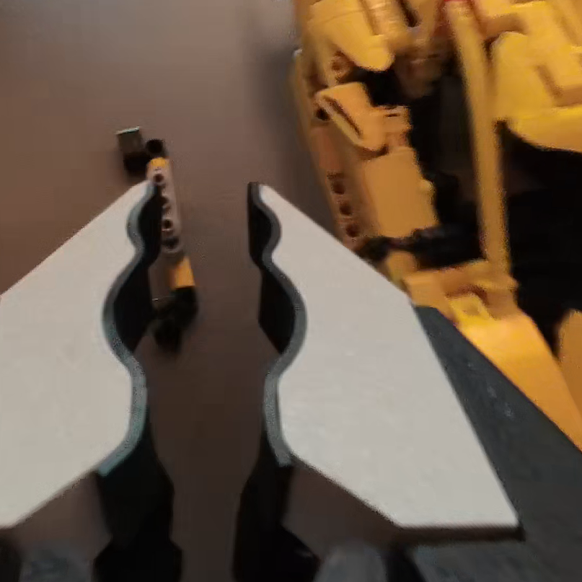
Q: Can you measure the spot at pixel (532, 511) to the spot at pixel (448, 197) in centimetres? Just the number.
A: 11
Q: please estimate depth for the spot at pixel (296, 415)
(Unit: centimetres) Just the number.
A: 8
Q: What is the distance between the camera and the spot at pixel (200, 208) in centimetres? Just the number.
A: 20
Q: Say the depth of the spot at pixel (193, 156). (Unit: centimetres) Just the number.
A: 20
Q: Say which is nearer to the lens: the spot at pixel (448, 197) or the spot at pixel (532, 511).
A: spot at pixel (532, 511)
